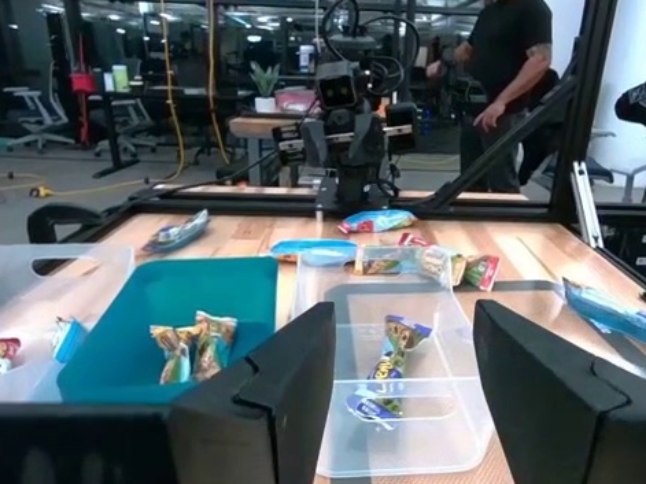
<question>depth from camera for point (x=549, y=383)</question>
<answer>Its depth is about 6.7 centimetres.</answer>
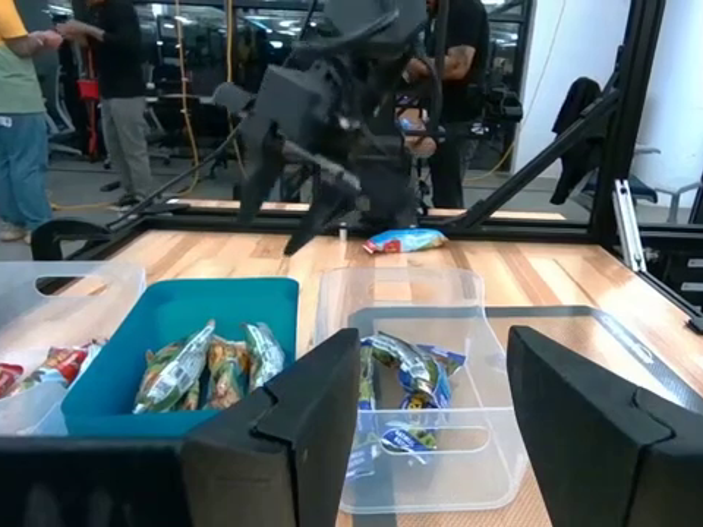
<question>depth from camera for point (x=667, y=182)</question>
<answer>Its depth is about 294.3 centimetres.</answer>
